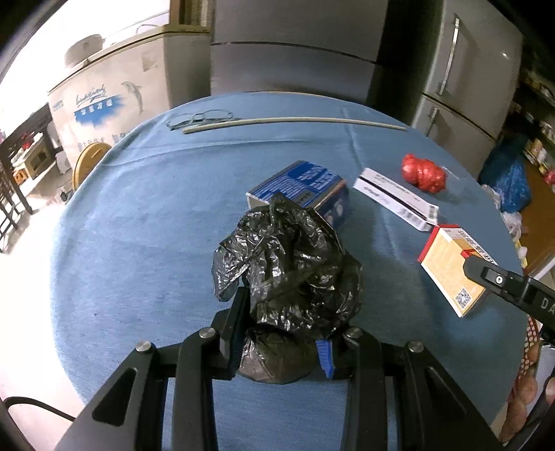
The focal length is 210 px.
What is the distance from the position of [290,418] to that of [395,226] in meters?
0.22

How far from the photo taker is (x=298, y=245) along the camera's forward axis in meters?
0.10

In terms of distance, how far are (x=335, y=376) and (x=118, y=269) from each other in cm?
19.7

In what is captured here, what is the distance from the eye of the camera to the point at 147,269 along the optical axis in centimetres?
16.5

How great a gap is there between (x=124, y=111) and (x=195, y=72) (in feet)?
1.35

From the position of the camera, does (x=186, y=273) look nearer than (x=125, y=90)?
Yes

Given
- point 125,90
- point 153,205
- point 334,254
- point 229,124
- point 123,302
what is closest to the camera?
point 334,254

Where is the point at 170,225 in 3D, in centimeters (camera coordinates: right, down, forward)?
(-10.7, -1.3, 19.8)

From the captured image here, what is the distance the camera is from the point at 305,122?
38.7cm

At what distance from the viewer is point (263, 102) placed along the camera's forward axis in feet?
1.50

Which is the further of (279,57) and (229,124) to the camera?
(279,57)

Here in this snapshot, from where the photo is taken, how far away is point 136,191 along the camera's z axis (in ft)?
0.75

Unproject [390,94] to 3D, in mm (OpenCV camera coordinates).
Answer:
(637, -800, 860)

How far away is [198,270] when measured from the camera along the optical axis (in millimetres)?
170

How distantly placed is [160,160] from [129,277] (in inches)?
7.65

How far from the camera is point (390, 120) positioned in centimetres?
50.1

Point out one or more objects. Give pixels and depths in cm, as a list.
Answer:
- bench (139, 222): 19.7 cm

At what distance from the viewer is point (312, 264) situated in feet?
0.31
